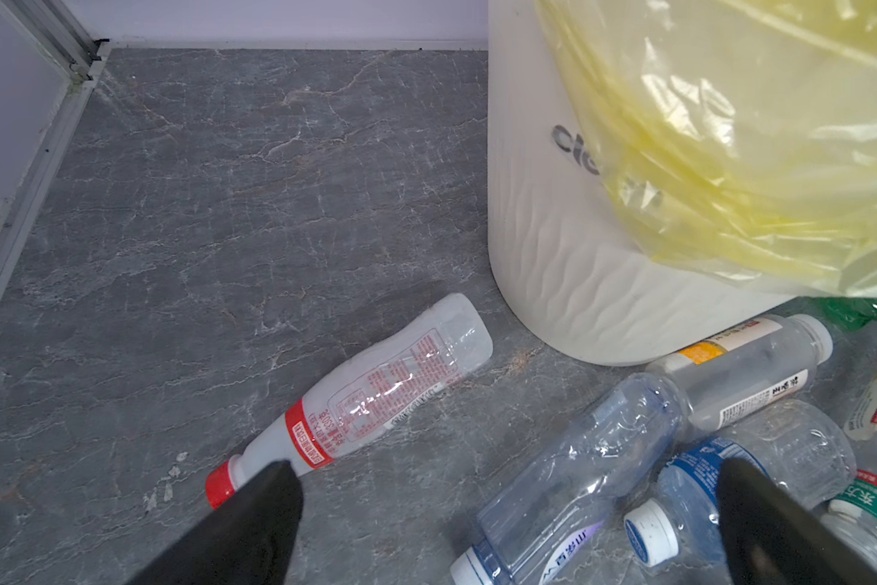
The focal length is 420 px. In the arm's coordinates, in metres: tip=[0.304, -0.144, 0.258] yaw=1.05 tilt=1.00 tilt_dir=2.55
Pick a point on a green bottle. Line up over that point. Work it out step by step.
Green bottle: pixel (847, 319)
Going straight down, the gripper lands at: (460, 506)
Error right in the image ≈ 0.342 m
Error up in the image ≈ 0.133 m
Image right, in the arm's axes = (cos(yaw), sin(yaw)) = (cos(1.05), sin(1.05)) = (0.498, 0.867)
Image up, in the arm's axes = (-sin(yaw), cos(yaw)) = (-0.867, 0.498)
Move = error right * image right + error up * image up = 0.342 * (0.498, 0.867) + 0.133 * (-0.867, 0.498) = (0.055, 0.363) m
Target = tip + move = (0.304, -0.144) + (0.055, 0.363) = (0.359, 0.219) m
Length of the move = sqrt(0.055^2 + 0.363^2) = 0.367 m
Lined up before the move (within 0.02 m)? 0.367 >= 0.02, so no
